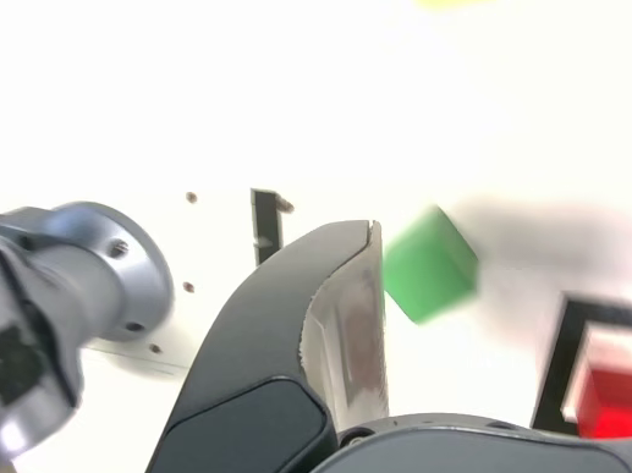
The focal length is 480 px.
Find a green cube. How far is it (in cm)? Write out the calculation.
Position in the image: (429, 263)
Opposite edges: (402, 234), (454, 303)
Size in the image = sqrt((454 - 402)^2 + (303 - 234)^2) = 86 px
Real size: about 4.7 cm
Depth = focal length * real size / size in the image = 480 * 4.7 / 86 = 26.2 cm
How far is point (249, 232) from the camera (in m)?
0.302
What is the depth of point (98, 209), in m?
0.313
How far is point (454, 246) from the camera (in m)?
0.252
